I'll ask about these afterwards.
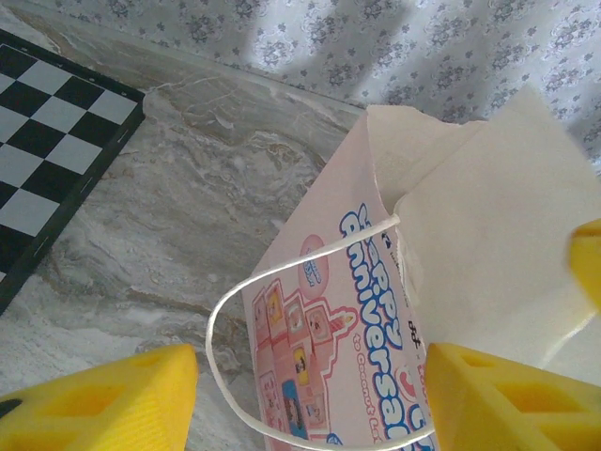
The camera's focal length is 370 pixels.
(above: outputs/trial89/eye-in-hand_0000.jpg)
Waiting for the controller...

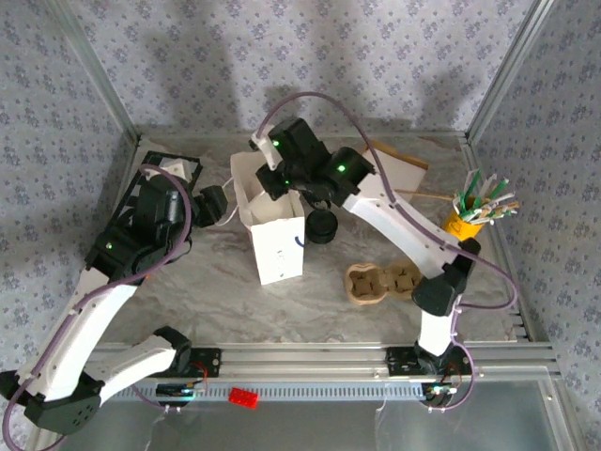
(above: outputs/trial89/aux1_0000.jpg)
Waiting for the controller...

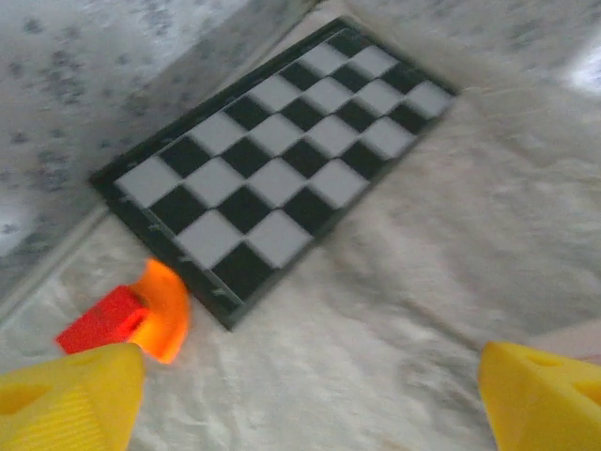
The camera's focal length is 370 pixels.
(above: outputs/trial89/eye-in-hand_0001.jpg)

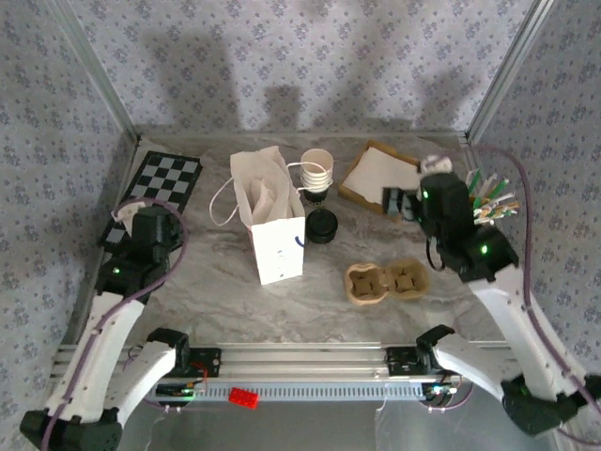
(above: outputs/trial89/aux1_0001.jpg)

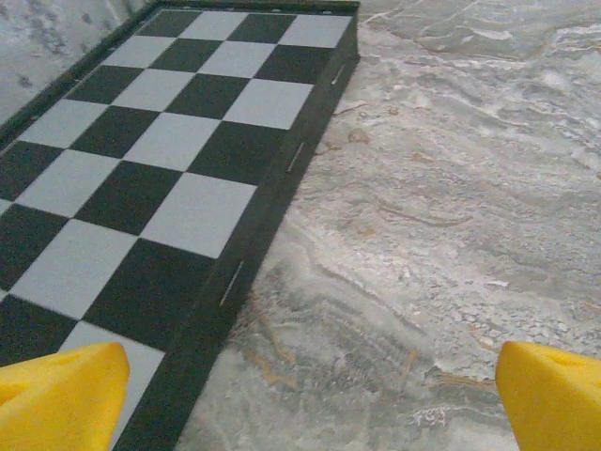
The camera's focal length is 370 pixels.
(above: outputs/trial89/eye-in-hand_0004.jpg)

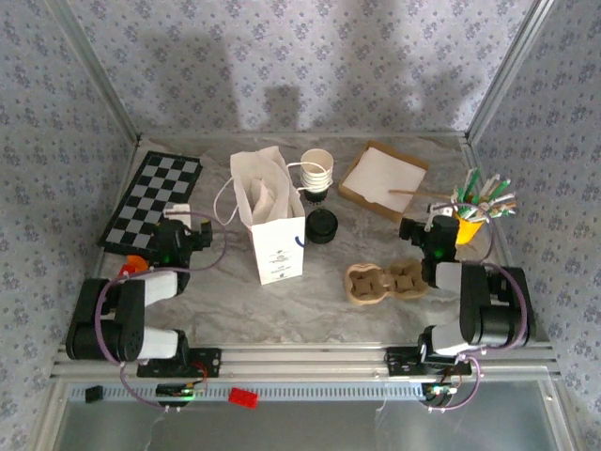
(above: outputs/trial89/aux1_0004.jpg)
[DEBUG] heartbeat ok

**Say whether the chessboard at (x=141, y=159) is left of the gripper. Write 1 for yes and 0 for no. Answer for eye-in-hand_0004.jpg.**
1

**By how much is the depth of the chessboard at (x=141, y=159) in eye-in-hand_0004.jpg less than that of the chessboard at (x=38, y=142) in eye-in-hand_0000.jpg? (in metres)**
0.194 m

